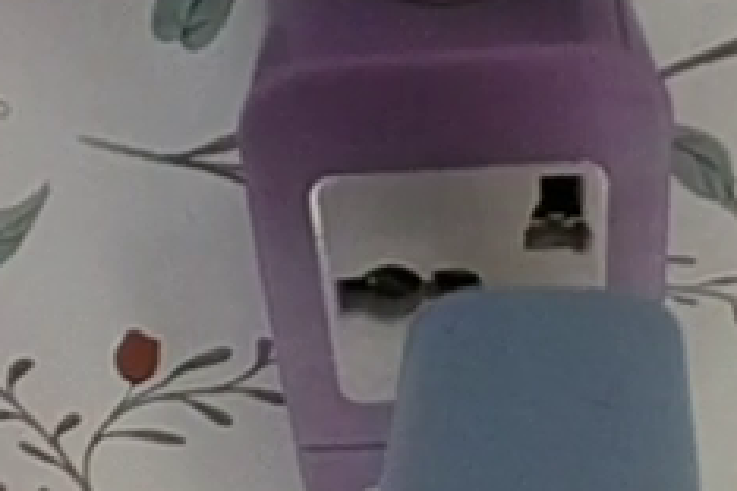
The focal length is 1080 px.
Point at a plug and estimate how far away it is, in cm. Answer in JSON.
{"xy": [445, 152], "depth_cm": 11.8}
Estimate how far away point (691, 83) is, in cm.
15.2
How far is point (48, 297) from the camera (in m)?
0.157
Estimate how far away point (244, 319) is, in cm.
16.2
